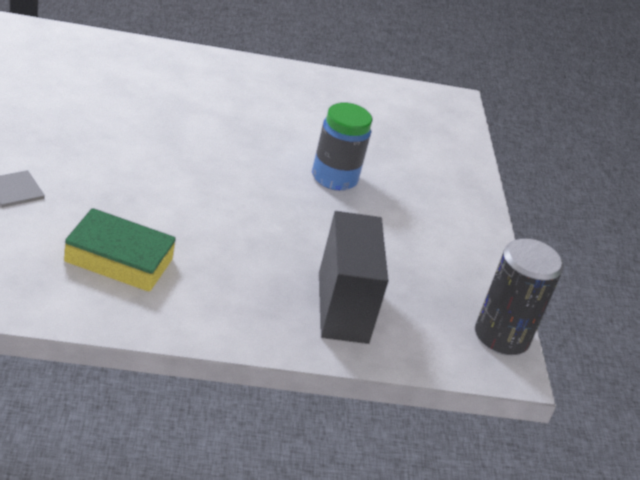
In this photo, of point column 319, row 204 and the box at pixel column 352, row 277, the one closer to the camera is the box at pixel column 352, row 277.
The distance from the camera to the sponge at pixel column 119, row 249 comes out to 1.19 meters.
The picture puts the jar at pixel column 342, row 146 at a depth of 1.36 meters.
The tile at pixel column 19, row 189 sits 1.28 meters from the camera.
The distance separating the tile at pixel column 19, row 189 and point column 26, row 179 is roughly 0.02 meters.
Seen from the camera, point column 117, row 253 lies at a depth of 1.19 meters.
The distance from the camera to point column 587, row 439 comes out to 2.34 meters.
